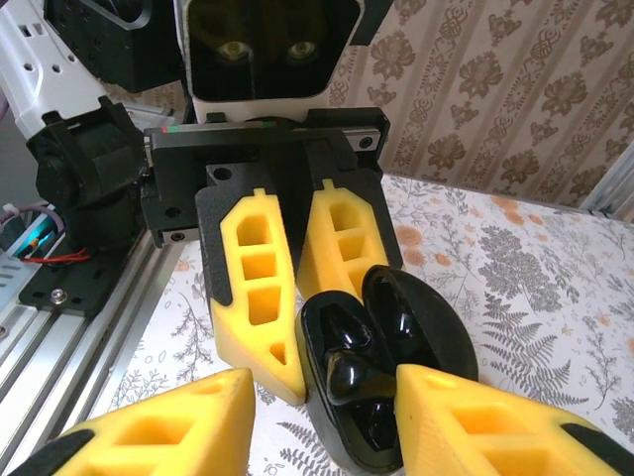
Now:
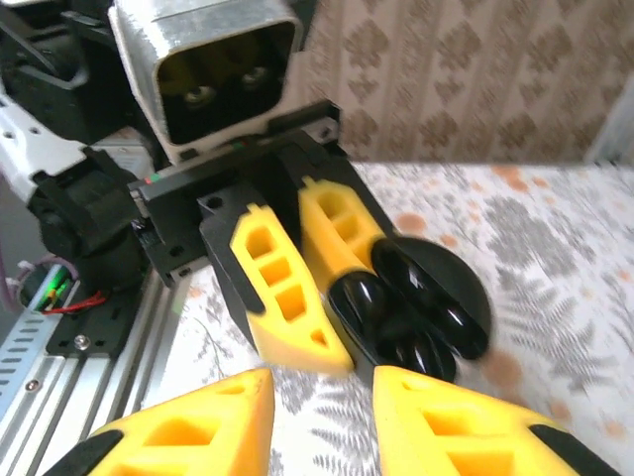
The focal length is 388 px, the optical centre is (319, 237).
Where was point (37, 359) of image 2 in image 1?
[7, 306]
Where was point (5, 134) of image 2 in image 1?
[24, 65]
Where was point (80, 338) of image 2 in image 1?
[57, 292]
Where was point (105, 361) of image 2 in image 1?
[79, 319]
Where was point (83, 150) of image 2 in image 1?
[100, 99]
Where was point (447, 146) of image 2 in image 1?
[451, 169]
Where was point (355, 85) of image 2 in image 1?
[374, 93]
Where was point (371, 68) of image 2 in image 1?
[393, 79]
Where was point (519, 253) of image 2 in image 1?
[509, 283]
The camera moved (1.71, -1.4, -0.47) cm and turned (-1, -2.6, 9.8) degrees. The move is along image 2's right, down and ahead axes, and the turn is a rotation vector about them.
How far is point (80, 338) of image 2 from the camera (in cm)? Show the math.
Same point in image 1: (57, 292)
Lens distortion: small
Without the rotation = (57, 292) rotated by (1, 2.6, -9.8) degrees = (95, 325)
Parallax in x = 95 - 80 = 15 px
Pixels from centre = 95 - 319 = -224 px
Depth = (focal length * move right - pixels from centre * move ahead) / parallax = (388 * 1.71 - (-224) * (-0.47)) / 15 = (663.48 - 105.28) / 15 = 558.2 / 15 = 37.2 cm
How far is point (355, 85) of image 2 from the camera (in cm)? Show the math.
Same point in image 1: (374, 93)
Lens distortion: small
Without the rotation = (374, 93) rotated by (1, 2.6, -9.8) degrees = (366, 75)
Parallax in x = 366 - 355 = 11 px
Pixels from centre = 366 - 319 = 47 px
Depth = (focal length * move right - pixels from centre * move ahead) / parallax = (388 * 1.71 - 47 * (-0.47)) / 11 = (663.48 - (-22.09)) / 11 = 685.57 / 11 = 62.3 cm
